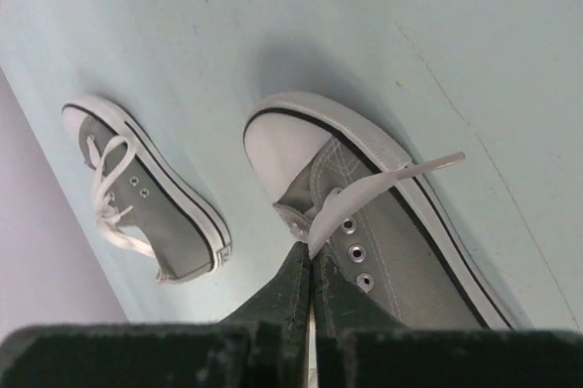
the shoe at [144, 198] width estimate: 8.7 cm
